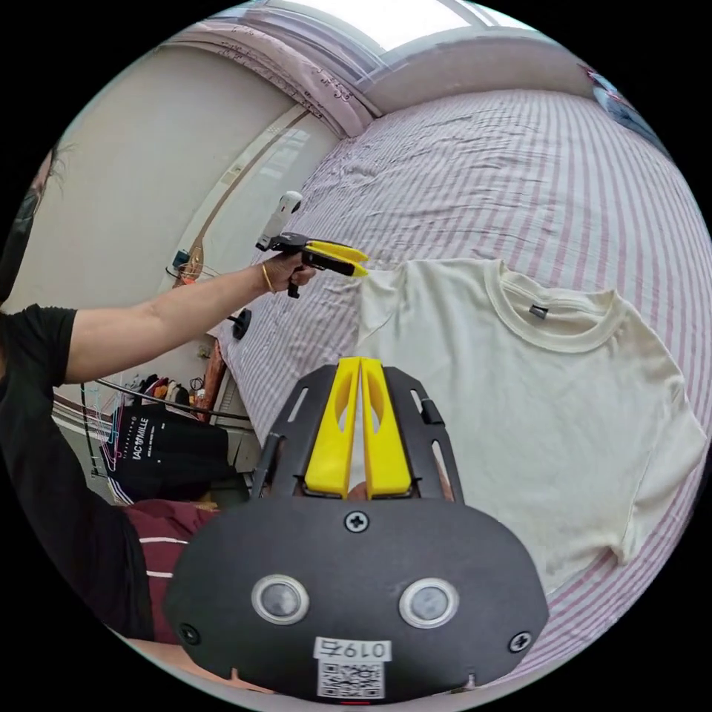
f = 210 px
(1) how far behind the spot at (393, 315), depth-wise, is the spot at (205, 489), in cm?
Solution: about 53.1 centimeters
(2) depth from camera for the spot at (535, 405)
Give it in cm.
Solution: about 18.9 centimeters
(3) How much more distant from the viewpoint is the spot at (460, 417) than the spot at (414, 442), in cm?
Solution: about 17.7 centimeters
